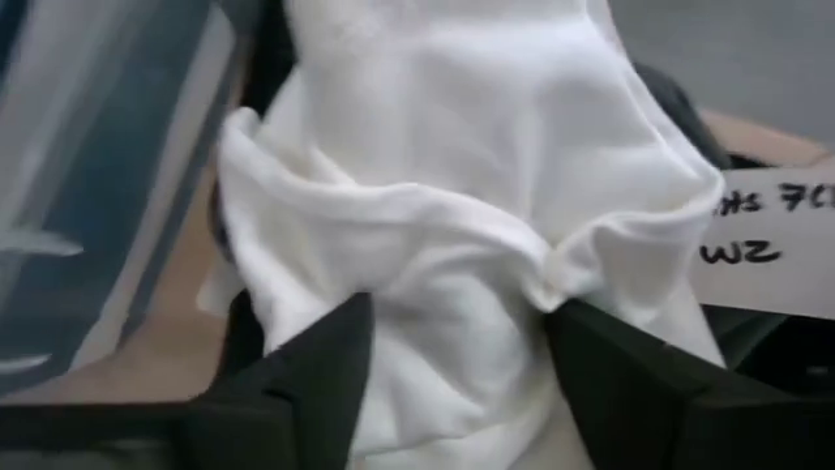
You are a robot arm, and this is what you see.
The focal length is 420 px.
[INFO] in-plane offset from the gripper's centerline to the white cloth @ (444, 248): 0.006 meters to the left, 0.018 meters up
[INFO] camera depth of the white cloth @ (444, 248): 0.099 meters
